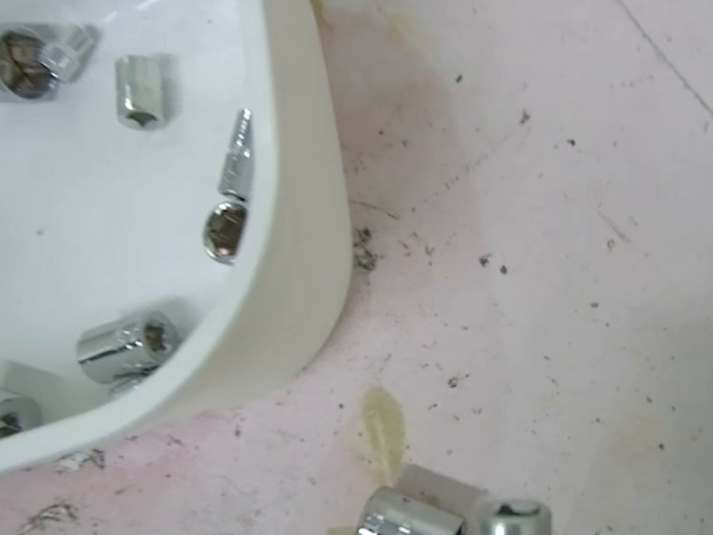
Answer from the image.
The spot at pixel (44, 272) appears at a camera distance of 236 millimetres.
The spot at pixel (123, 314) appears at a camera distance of 220 millimetres.
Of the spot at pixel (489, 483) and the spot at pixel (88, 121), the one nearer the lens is the spot at pixel (489, 483).
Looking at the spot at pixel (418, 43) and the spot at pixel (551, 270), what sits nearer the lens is the spot at pixel (551, 270).
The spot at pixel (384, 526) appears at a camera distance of 155 millimetres.
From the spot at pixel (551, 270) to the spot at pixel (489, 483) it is 58 millimetres.
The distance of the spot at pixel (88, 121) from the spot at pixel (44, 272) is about 51 millimetres.
